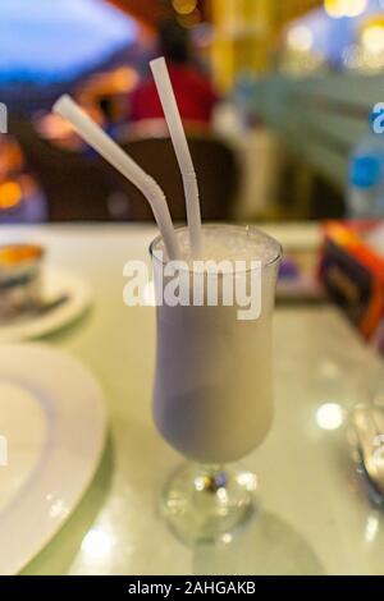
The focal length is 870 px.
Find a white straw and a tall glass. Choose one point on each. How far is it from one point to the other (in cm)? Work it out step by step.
White straw: at (181, 148), depth ≈ 47.0 cm
Tall glass: at (214, 389), depth ≈ 51.4 cm
Difference across the image ≈ 13.5 cm
Depth difference = 51.4 − 47.0 = 4.4 cm
Distance = √(difference across the image² + depth difference²) = √(13.5² + 4.4²) = 14.2 cm
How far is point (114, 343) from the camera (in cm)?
75.6
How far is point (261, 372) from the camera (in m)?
0.527
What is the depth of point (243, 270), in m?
0.484
